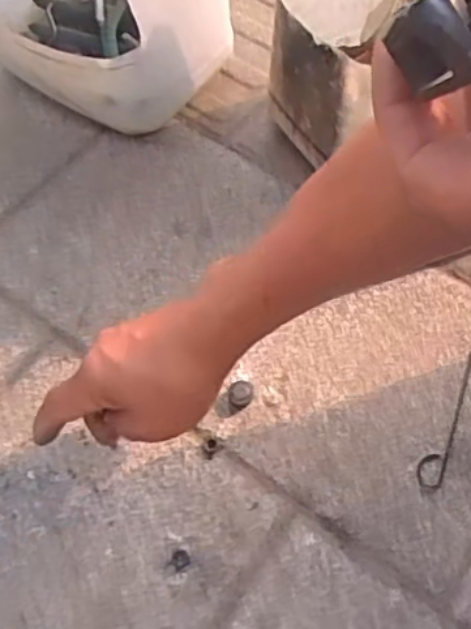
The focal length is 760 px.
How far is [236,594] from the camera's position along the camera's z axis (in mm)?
565

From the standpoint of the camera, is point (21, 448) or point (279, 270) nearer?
point (279, 270)

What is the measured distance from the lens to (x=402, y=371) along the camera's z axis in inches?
25.18

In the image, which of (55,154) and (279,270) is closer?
(279,270)

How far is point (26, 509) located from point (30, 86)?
0.424 m

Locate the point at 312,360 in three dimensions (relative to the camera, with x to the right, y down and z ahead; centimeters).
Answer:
(6.6, 3.8, 64.7)

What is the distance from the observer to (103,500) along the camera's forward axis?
1.964 feet

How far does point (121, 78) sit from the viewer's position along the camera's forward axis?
0.668 m

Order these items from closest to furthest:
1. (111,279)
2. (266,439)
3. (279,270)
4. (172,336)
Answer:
(279,270) → (172,336) → (266,439) → (111,279)

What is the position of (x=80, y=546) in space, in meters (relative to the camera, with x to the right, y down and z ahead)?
(-0.112, 0.166, 0.583)

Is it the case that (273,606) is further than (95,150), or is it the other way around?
(95,150)

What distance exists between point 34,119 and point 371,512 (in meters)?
0.507

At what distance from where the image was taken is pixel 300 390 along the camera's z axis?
24.95 inches

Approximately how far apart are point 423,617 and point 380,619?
0.030m

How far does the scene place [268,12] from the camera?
33.16 inches

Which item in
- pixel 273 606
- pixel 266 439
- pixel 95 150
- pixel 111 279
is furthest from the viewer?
pixel 95 150

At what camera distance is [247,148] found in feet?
2.497

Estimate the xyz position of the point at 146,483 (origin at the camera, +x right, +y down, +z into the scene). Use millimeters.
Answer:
(-67, 127, 605)

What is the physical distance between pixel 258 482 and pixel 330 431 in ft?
0.228

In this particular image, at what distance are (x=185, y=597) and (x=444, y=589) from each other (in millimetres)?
185

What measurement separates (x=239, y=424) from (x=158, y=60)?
33.0 centimetres

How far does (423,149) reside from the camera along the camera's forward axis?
0.211 meters

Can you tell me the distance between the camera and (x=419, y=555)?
1.876 ft
